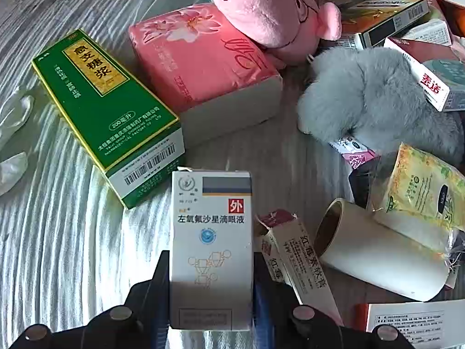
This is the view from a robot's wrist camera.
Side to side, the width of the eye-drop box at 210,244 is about 0.030 m.
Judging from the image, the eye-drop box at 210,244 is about 0.060 m long.
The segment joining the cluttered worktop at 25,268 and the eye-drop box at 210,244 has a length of 0.174 m.
